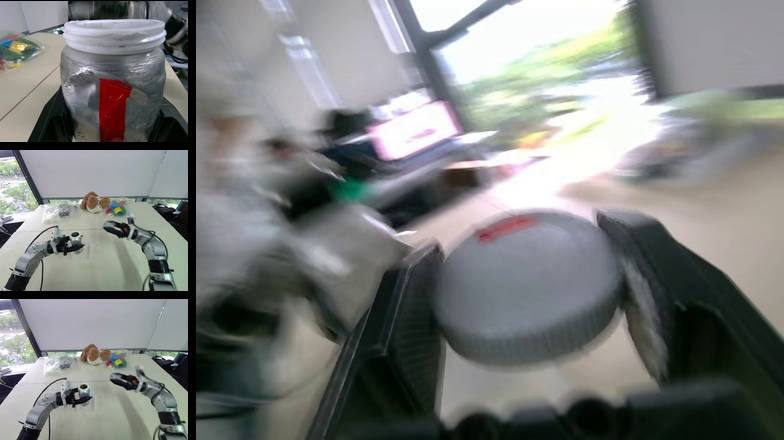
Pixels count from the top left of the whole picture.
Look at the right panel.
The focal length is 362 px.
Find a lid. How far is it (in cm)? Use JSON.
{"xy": [529, 283], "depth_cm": 8.3}
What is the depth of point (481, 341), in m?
0.076
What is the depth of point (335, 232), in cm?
23.8
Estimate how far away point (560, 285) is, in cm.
7.9
